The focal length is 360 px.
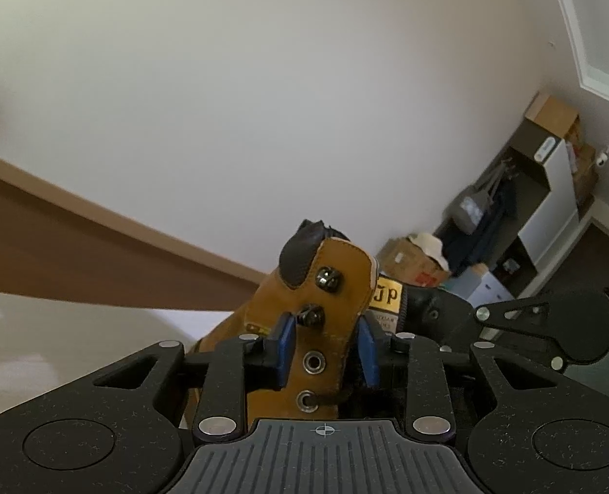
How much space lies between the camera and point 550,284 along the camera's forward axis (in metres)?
3.274

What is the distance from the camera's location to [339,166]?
188.7cm

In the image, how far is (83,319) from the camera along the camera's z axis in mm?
280

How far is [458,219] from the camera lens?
2479 millimetres

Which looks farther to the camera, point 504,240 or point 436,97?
point 504,240

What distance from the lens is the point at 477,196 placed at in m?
2.399

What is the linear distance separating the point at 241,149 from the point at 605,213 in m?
3.573

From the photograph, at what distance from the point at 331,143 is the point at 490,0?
1.308m

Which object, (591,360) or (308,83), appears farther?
(308,83)

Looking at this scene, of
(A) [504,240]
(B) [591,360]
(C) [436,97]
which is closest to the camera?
(B) [591,360]

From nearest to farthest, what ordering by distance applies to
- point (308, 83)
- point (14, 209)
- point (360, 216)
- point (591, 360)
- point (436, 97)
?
point (591, 360)
point (14, 209)
point (308, 83)
point (436, 97)
point (360, 216)

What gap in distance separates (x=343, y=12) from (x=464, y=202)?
159.6 centimetres

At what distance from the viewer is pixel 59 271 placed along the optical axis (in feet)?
3.626

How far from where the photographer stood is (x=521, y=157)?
230.3 centimetres

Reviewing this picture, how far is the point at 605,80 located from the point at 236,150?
245.1cm

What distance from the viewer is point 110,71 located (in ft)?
3.686

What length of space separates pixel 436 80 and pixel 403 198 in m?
0.781

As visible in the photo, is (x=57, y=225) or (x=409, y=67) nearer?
(x=57, y=225)

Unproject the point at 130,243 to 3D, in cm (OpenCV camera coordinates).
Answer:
(-81.1, -0.9, 156.8)

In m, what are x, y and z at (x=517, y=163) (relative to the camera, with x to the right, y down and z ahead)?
(1.636, -0.638, 2.417)

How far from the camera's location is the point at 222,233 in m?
1.838

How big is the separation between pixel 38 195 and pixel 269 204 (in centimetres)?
115.0

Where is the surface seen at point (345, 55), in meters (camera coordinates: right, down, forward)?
(0.180, -0.879, 1.504)
